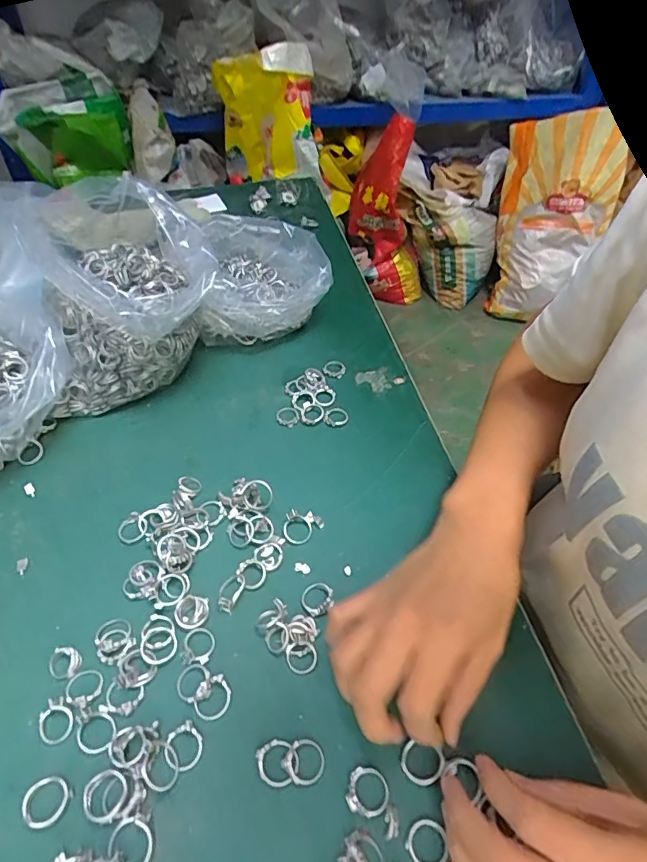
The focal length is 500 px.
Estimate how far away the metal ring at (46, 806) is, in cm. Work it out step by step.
Opposite edges: (46, 776), (46, 829)
True size ≈ 2.7 cm
Size in the image = 829 − 776 = 53 px
Distance from the camera = focal length × true size ÷ size in the image = 500 × 2.7 ÷ 53 = 25.5 cm
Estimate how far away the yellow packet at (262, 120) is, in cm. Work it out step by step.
Opposite edges: (265, 47), (264, 180)
True size ≈ 39.1 cm
Size in the image = √((265 − 264)² + (180 − 47)²) = 133 px
Distance from the camera = focal length × true size ÷ size in the image = 500 × 39.1 ÷ 133 = 147.0 cm
